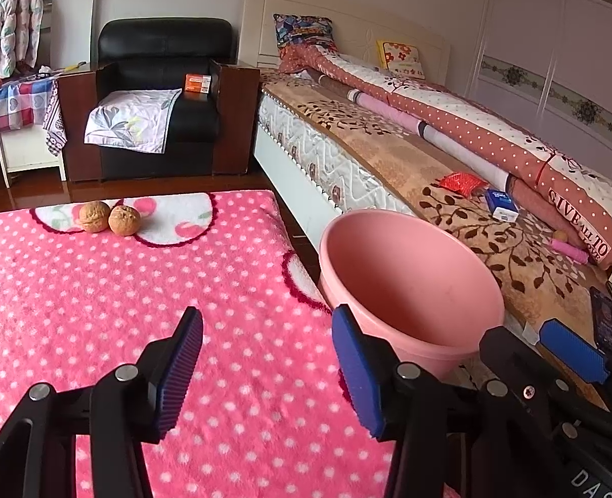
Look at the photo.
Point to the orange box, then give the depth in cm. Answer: column 199, row 83, 140 cm
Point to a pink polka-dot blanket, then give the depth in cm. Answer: column 69, row 321, 21 cm
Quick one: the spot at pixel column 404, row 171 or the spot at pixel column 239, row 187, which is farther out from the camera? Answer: The spot at pixel column 239, row 187.
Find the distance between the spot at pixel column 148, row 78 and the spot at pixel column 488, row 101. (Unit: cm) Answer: Approximately 289 cm.
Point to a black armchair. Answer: column 192, row 119
